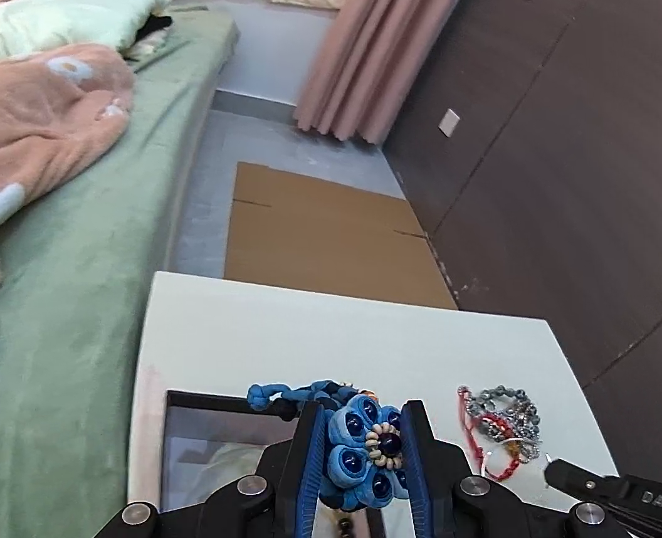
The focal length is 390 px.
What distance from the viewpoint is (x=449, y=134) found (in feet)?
4.236

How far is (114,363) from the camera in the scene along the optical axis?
0.748ft

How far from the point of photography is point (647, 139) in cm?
58.2

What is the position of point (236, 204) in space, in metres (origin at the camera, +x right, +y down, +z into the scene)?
(-0.283, -0.195, 1.128)

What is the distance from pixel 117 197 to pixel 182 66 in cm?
47.3

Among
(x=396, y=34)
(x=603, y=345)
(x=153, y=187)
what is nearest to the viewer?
(x=153, y=187)

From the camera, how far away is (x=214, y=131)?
4.656 ft

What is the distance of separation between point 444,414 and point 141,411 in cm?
22.5

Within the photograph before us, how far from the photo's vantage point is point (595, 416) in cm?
61.4

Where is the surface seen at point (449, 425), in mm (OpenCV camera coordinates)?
(93, 123, 277)

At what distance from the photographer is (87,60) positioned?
0.410 metres

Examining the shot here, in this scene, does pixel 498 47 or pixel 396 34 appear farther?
pixel 396 34

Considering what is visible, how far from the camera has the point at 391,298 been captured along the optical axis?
1.054m

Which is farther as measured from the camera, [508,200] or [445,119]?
[445,119]

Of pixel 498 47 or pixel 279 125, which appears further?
pixel 279 125

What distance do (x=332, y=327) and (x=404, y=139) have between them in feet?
4.812

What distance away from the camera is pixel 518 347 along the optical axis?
14.80 inches

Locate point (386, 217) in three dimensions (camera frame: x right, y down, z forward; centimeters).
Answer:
(19.5, -18.5, 136.0)

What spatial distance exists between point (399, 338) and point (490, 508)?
0.880 feet

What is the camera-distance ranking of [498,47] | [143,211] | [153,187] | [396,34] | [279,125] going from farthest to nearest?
[279,125] → [396,34] → [498,47] → [153,187] → [143,211]

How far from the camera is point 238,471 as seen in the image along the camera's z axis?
0.176m

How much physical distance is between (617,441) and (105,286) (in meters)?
0.853

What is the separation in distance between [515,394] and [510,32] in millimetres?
1229
